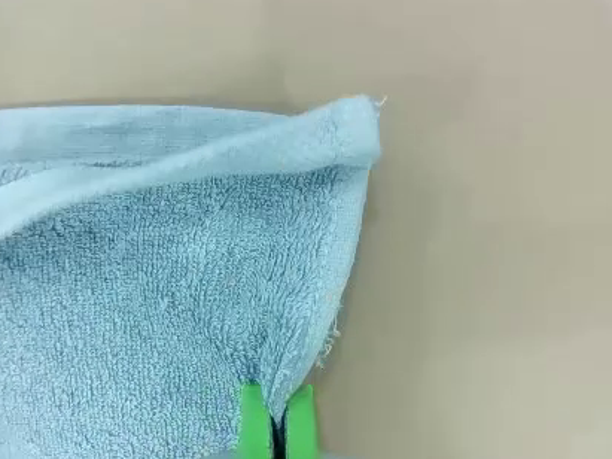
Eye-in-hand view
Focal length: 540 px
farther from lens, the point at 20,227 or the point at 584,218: The point at 584,218.
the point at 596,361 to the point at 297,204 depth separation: 4.2 cm.
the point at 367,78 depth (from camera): 16.5 cm.
